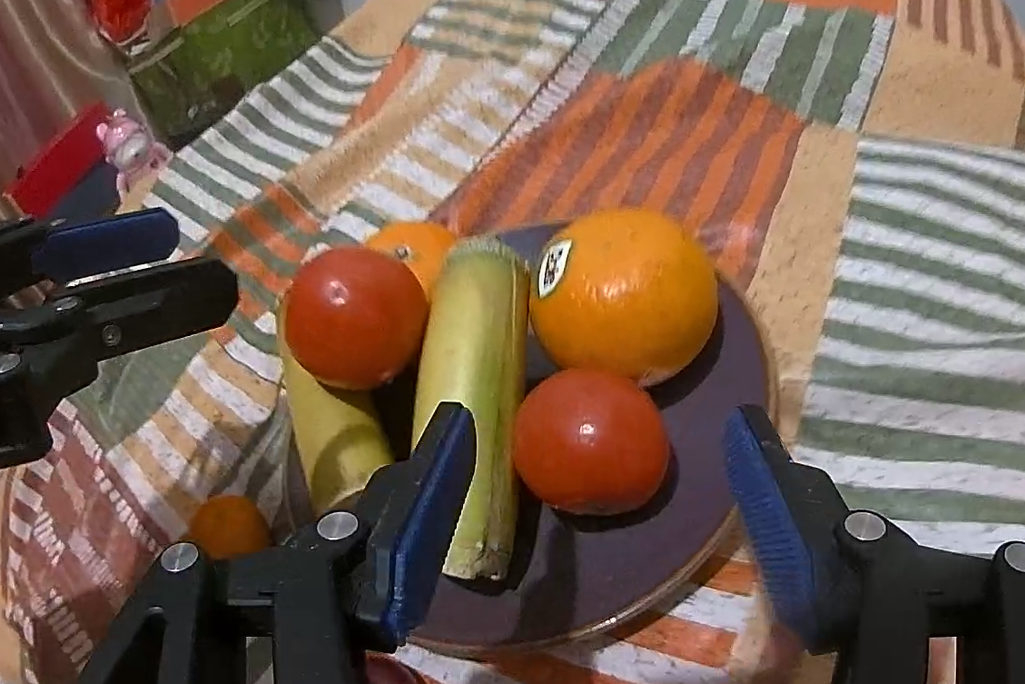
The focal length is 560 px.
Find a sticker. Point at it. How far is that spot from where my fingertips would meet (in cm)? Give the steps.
Where the fingertips would meet: at (601, 436), depth ≈ 12.9 cm
Sticker: at (555, 263), depth ≈ 18.7 cm
Forward = object depth - fingertip depth = 18.7 - 12.9 = 5.8 cm
Right of the fingertips ≈ -1.5 cm
Down from the fingertips ≈ -4.2 cm
Total distance = sqrt(forward^2 + right^2 + down^2) = sqrt(5.8^2 + (-1.5)^2 + (-4.2)^2) = 7.3 cm
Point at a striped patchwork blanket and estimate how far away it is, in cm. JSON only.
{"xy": [806, 79], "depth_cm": 34.0}
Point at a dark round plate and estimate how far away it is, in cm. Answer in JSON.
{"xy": [579, 575], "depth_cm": 15.3}
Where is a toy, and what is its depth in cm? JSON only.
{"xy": [131, 148], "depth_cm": 70.7}
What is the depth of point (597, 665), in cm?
14.0
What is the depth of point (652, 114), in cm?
33.0
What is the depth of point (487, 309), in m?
0.182
